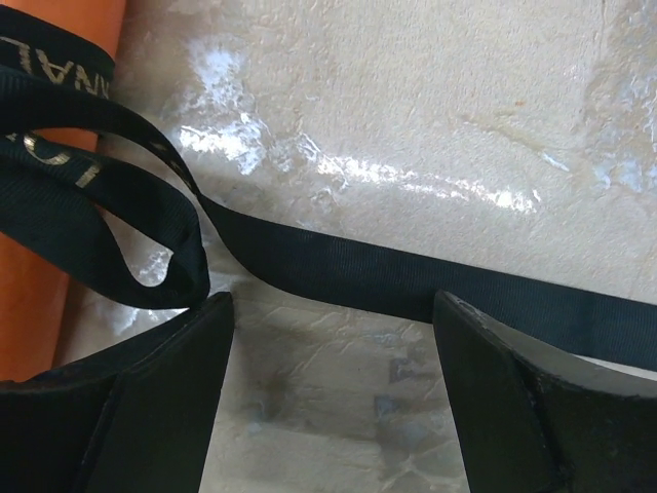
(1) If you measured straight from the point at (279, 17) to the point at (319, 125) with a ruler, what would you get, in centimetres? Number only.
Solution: 4.1
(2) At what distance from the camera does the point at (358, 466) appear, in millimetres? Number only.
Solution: 157
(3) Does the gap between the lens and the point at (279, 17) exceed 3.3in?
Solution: Yes.
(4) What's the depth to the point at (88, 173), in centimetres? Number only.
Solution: 11.0
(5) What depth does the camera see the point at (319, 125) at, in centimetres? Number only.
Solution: 14.8
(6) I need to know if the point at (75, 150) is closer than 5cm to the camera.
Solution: No.
